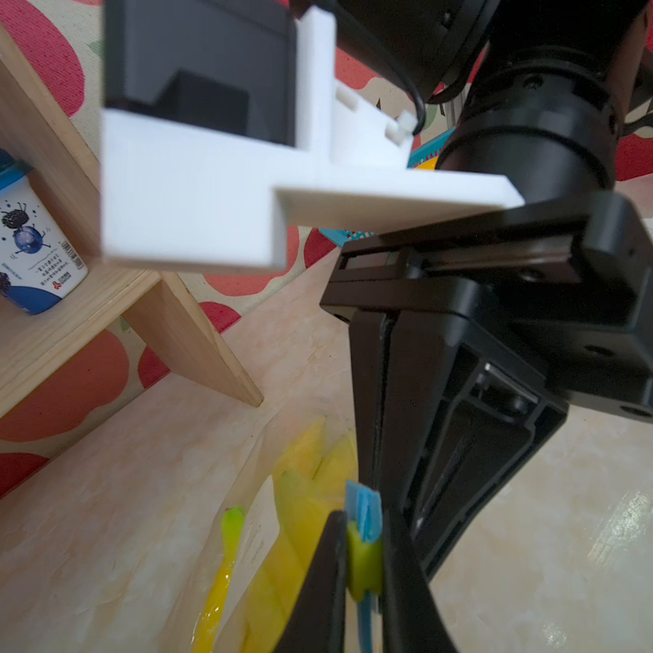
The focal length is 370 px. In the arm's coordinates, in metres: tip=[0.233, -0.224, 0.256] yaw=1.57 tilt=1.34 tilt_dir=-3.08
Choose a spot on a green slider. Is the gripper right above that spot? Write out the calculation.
Green slider: pixel (363, 551)
Where the gripper would land: (365, 526)
Error right in the image ≈ 0.004 m
Error up in the image ≈ -0.011 m
Image right, in the arm's axes = (cos(yaw), sin(yaw)) = (cos(1.57), sin(1.57)) = (0.001, 1.000)
Image up, in the arm's axes = (-sin(yaw), cos(yaw)) = (-1.000, 0.001)
Move = error right × image right + error up × image up = 0.004 × (0.001, 1.000) + (-0.011) × (-1.000, 0.001) = (0.011, 0.004) m
Target = tip + move = (0.233, -0.224) + (0.011, 0.004) = (0.244, -0.220) m
Distance to move = √(0.011² + 0.004²) = 0.012 m
Lined up (within 0.02 m)? 0.012 < 0.02, so yes
